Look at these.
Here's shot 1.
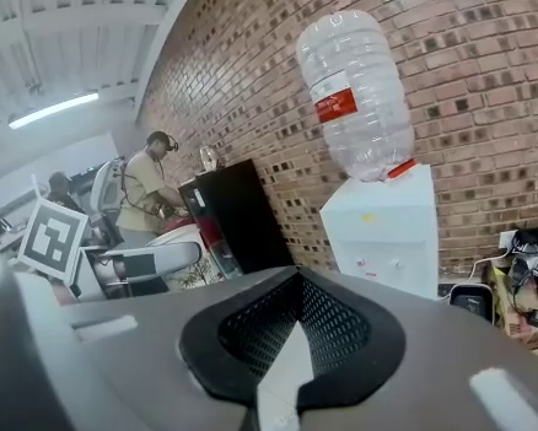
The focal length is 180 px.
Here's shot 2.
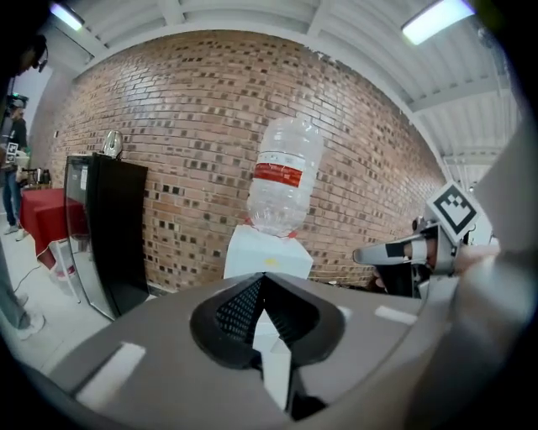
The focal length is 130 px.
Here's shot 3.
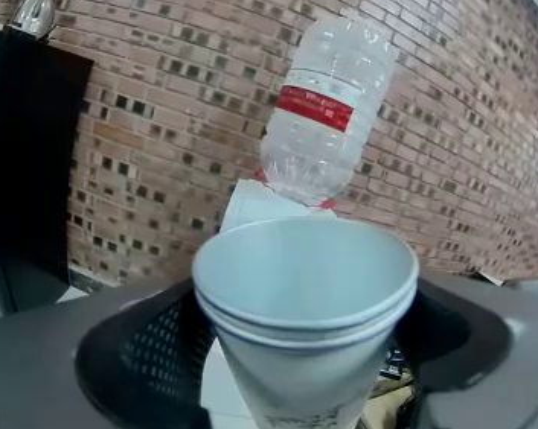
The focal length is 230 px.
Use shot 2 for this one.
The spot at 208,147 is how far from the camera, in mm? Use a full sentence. The picture puts the spot at 208,147 at a depth of 674 mm.
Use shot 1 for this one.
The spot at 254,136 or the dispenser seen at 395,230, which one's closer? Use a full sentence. Looking at the dispenser seen at 395,230 and the spot at 254,136, the camera sits closer to the dispenser seen at 395,230.
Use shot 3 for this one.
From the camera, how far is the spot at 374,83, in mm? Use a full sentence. Relative to the camera, the spot at 374,83 sits at a depth of 397 mm.
